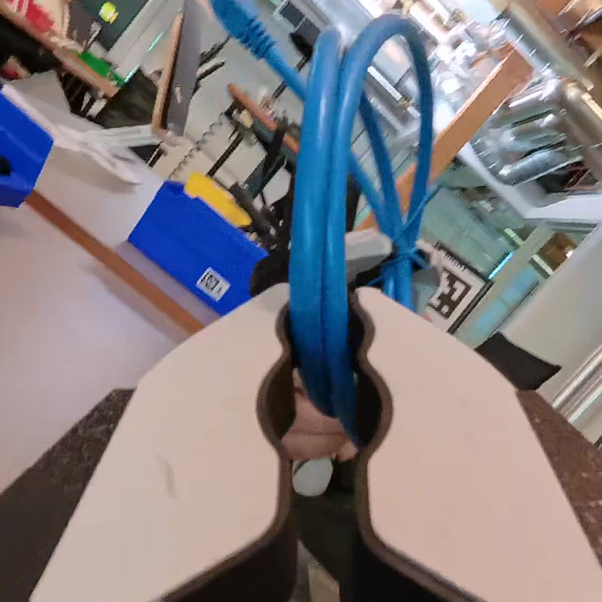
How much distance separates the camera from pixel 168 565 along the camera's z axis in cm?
6.6

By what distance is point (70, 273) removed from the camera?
62.0 centimetres

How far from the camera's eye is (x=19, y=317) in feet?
1.509

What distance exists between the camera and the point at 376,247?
22.9cm

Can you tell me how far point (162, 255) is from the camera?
2.807 ft

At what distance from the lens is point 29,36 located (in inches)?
140.60
